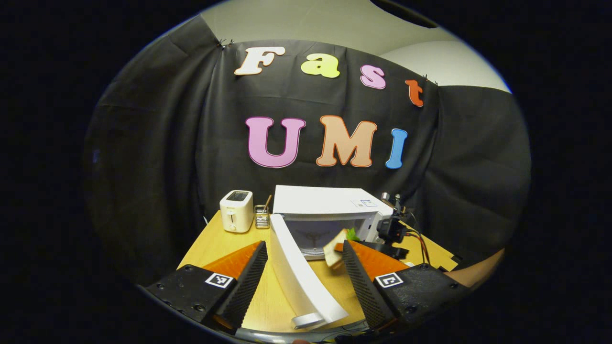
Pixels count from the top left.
**Question:** By what amount is the table located at (210, 246) deeper than the door located at (298, 272) in inches?
**Answer:** Just about 9.8 inches.

**Question:** need distance the microwave located at (330, 205) to the table located at (210, 246)
Answer in inches.
**Answer:** I'd say 18.7 inches.

**Question:** What is the depth value of the surface at (289, 97) in inches?
**Answer:** Roughly 27.4 inches.

**Question:** Depth of the small holder located at (261, 216) from the viewer in inches?
**Answer:** The camera is 25.3 inches from the small holder located at (261, 216).

**Question:** distance from camera to the microwave located at (330, 205) in inches?
**Answer:** Looks like 17.2 inches.

**Question:** Range to the toaster located at (235, 210) in inches?
**Answer:** The toaster located at (235, 210) sits about 21.0 inches away.

**Question:** Which of the surface at (381, 120) or the surface at (269, 76) is the shorter distance from the camera?
**Answer:** Closer: the surface at (269, 76)

**Question:** What distance separates the surface at (306, 94) from the camera in inches?
**Answer:** It's about 27.7 inches away.

